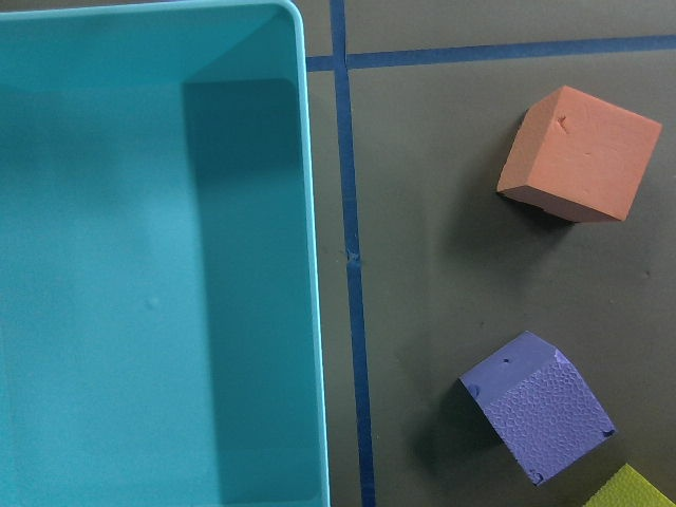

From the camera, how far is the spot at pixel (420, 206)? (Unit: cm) 34.3
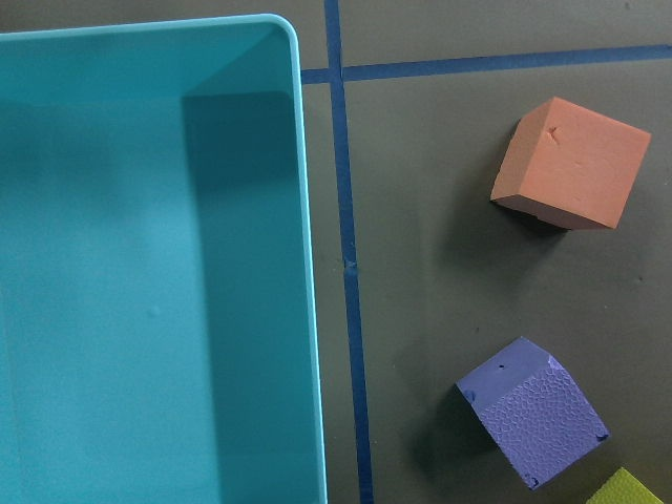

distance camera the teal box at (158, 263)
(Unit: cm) 34.9
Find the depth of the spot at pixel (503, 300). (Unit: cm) 35.1
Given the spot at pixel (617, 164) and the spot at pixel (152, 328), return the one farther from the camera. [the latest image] spot at pixel (152, 328)
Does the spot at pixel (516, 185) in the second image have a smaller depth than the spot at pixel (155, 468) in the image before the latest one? Yep
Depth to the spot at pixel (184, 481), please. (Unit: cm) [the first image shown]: 35.6
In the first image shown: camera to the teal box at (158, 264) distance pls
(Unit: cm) 34.4
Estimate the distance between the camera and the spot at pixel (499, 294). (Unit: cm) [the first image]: 34.8
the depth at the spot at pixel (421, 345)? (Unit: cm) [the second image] 35.4
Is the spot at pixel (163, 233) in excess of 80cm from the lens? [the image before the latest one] Nope
